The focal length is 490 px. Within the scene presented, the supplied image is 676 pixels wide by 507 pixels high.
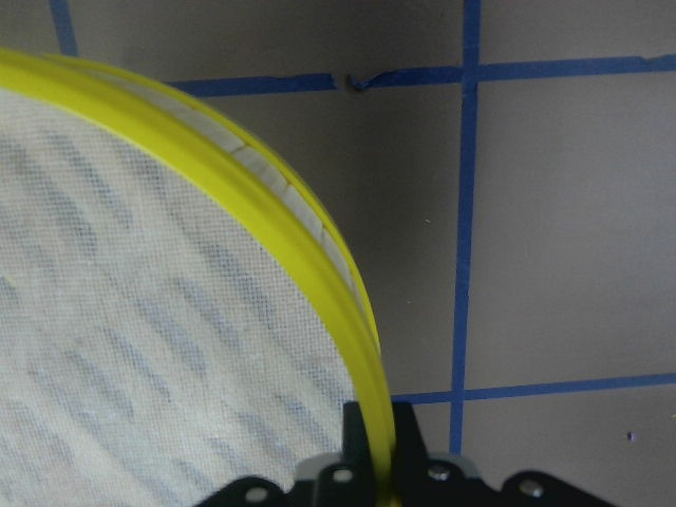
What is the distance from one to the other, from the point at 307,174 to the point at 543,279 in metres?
0.184

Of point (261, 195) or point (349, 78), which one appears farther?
point (349, 78)

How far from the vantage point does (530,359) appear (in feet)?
1.234

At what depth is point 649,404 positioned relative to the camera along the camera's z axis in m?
0.397

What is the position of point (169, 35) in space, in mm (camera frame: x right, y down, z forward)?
(-103, -126, 286)

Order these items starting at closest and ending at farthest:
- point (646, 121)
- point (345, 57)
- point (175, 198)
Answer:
1. point (175, 198)
2. point (345, 57)
3. point (646, 121)

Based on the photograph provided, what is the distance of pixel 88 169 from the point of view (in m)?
0.152

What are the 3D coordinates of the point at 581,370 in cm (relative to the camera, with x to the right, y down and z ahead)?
(18.6, 9.4, 38.2)

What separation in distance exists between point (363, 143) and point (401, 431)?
214 mm

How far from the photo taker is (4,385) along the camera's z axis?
0.593 feet

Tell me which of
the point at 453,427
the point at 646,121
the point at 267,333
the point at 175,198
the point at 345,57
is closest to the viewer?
the point at 175,198

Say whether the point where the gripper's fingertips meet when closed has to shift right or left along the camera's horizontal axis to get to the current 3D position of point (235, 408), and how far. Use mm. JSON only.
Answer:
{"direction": "left", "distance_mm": 52}

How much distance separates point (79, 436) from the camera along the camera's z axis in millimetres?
187

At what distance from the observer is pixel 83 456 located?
0.188m

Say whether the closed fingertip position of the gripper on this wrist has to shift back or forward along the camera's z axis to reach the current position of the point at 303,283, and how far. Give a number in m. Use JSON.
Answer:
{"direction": "back", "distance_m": 0.040}

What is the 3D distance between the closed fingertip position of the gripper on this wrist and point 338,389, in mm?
21

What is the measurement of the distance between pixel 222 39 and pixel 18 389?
0.212 m

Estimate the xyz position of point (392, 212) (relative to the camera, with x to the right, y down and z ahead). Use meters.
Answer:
(0.033, -0.025, 0.331)

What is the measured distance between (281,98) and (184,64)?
60 mm

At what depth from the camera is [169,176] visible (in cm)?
14.9

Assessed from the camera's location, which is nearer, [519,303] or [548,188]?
[548,188]

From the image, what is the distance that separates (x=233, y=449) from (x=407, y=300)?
0.633 feet

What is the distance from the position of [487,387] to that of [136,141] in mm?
346

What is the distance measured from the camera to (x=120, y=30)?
28.4 cm

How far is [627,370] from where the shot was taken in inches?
15.09

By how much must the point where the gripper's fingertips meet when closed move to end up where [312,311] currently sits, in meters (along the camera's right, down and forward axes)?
(-0.022, -0.039, 0.010)
